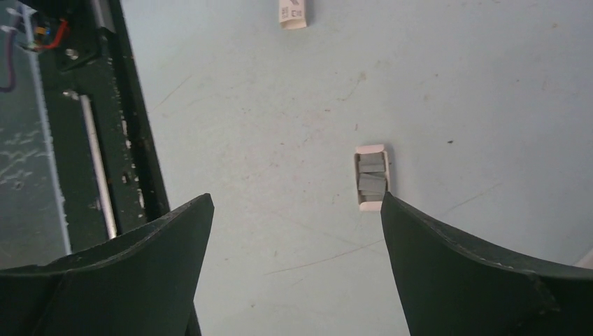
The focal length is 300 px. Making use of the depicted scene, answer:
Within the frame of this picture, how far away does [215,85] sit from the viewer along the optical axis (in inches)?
14.57

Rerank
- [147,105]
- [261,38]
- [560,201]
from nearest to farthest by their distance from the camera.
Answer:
[560,201], [261,38], [147,105]

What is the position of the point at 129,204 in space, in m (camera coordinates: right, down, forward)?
(-0.216, 0.046, 0.380)

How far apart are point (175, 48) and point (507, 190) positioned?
41.3 cm

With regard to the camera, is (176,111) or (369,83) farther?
(176,111)

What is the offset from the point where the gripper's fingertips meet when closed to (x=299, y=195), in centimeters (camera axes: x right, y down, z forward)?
(0.2, 1.4, 18.4)

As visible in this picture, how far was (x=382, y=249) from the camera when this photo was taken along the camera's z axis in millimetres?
308

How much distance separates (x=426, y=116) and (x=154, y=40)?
0.353 m

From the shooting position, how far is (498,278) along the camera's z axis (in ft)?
0.206

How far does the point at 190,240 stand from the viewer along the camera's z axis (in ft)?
0.383

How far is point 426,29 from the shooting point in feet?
1.045

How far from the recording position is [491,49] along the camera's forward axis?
0.302 metres

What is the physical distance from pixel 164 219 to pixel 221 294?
0.270 meters

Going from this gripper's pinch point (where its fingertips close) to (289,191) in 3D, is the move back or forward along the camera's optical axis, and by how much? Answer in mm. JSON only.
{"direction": "forward", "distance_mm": 187}

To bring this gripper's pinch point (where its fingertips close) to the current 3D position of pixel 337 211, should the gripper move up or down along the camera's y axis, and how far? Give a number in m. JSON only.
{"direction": "down", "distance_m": 0.030}

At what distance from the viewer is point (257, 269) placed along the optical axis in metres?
0.337

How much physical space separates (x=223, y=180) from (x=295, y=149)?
3.70 inches

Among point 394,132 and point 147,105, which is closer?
point 394,132

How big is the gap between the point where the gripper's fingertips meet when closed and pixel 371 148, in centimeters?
17.6

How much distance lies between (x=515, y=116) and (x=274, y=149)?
247mm

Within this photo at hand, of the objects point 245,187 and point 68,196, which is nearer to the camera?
point 245,187

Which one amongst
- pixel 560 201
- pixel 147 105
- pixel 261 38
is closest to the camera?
pixel 560 201

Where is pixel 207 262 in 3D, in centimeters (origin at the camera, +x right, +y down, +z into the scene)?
(-10.7, 11.0, 35.2)

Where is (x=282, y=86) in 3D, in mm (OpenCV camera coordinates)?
(-19, -94, 350)

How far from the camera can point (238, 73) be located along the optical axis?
364 millimetres

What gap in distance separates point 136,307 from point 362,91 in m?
0.299

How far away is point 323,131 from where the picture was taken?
33.4 cm
